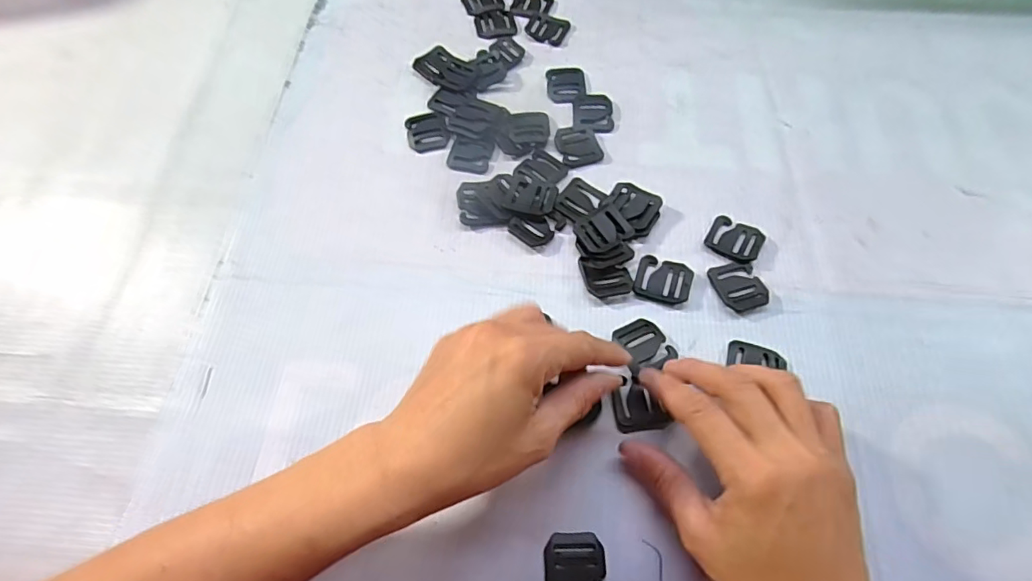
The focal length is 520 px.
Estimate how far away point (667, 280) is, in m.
0.33
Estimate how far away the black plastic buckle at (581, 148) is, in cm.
38.6
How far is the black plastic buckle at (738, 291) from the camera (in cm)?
33.3
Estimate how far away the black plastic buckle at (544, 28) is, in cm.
44.8
